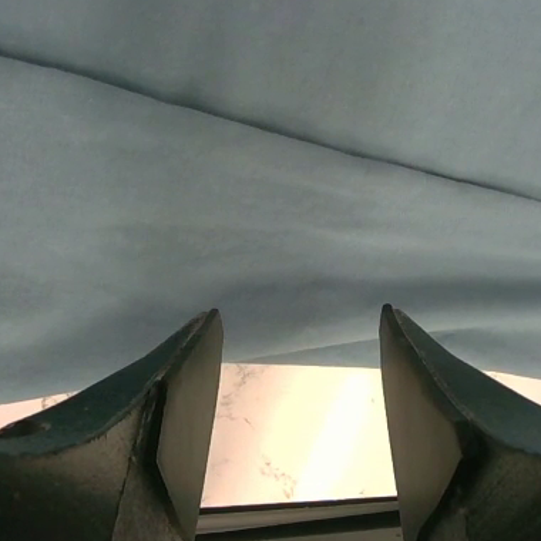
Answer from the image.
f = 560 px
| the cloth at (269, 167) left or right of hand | Left |
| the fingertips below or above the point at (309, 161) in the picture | Below |
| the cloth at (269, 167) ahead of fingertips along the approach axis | 9.1 centimeters |
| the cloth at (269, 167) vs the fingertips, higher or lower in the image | Higher |
